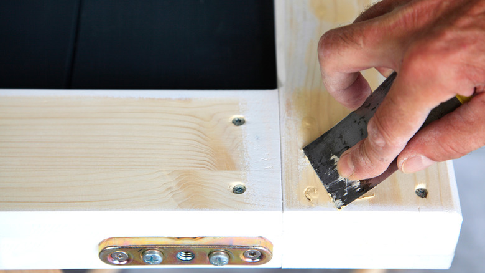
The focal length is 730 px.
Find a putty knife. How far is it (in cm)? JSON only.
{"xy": [349, 138], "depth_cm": 38.1}
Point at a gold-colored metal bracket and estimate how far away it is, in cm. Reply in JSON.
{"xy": [186, 250], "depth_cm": 38.0}
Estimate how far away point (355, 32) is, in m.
0.343
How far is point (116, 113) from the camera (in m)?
0.404
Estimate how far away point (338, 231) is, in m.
0.374
